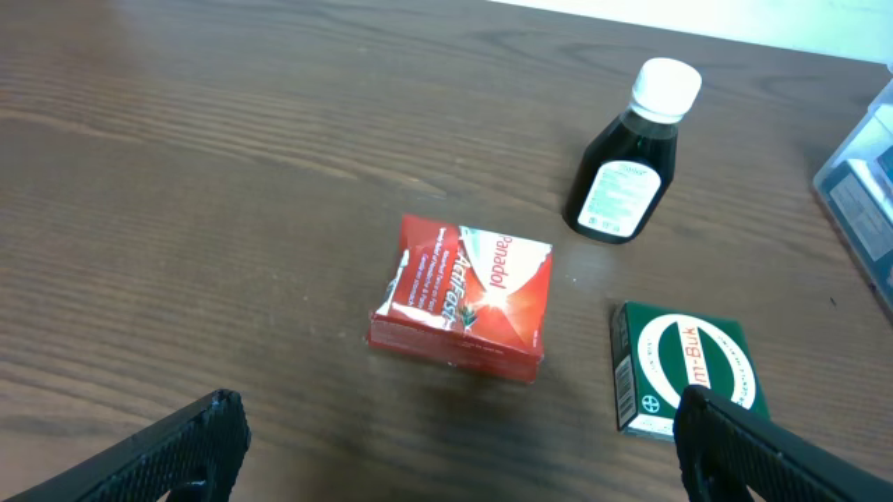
Q: If a marble started at the barcode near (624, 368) and rolled straight toward the left edge of the photo, would it cross the photo's centre line?
A: yes
Q: Which side edge of the image, right or left, would the white cap near (667, 82) reach first if pushed sideways along the shortest route out?
A: right
Q: Would the green box near (677, 349) have to move rightward in the picture to reach its centre?
A: no
Q: If you pull the barcode toward the centre of the photo, on which side of it are you, right or left?
A: left
